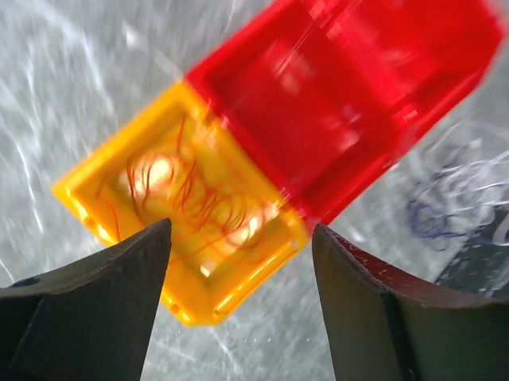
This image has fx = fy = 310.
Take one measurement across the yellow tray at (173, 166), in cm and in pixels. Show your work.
Real size ~ 17.4 cm
Edges: (117, 134), (251, 292)
Size in pixels = sqrt((251 - 117)**2 + (292 - 134)**2) = 207 px
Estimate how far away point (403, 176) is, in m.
0.345
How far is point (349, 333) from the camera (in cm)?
9.1
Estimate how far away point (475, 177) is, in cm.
36.2
